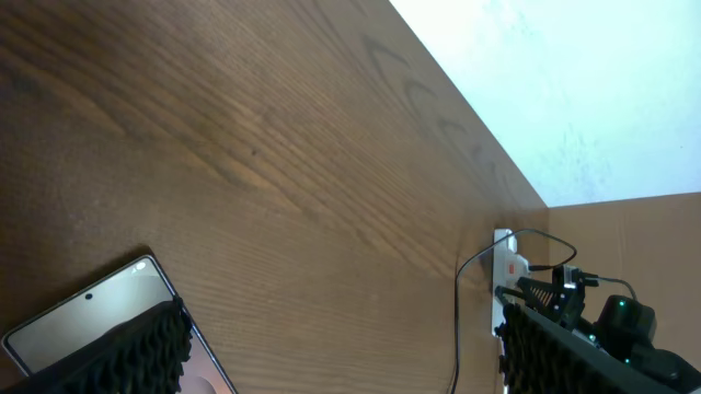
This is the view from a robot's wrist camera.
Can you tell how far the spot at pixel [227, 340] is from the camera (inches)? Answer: 10.7 in.
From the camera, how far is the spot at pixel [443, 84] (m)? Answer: 0.620 m.
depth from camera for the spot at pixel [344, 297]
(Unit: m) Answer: 0.375 m.
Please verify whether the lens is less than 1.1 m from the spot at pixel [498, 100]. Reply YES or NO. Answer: YES.
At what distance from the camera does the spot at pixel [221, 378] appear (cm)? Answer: 26.4 cm.
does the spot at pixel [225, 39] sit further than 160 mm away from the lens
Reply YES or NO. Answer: YES.
